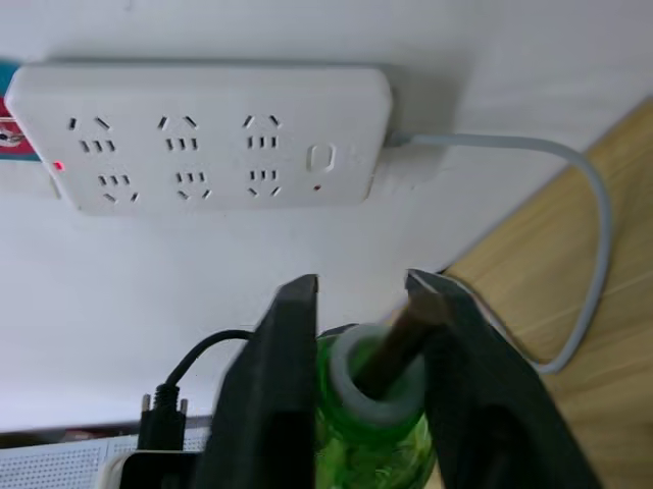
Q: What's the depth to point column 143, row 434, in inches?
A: Point column 143, row 434 sits about 7.2 inches away.
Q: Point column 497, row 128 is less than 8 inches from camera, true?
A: No
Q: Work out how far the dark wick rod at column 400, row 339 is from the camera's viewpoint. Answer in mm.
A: 74 millimeters, roughly.
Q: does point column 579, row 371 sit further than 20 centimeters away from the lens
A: Yes
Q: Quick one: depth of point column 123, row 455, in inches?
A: 6.7 inches or so.
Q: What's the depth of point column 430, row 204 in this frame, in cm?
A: Looks like 32.6 centimeters.
